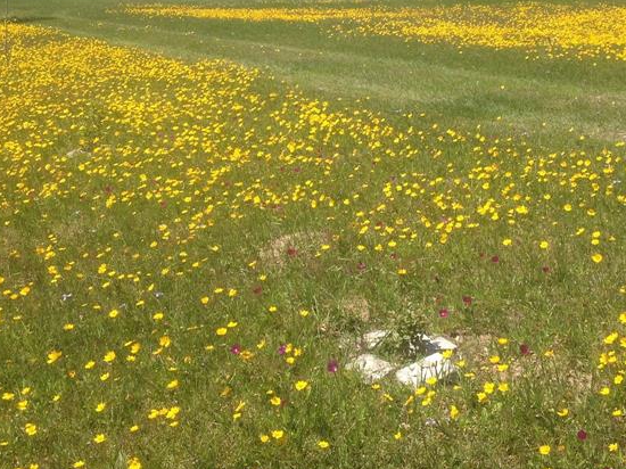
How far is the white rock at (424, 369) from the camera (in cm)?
449.6
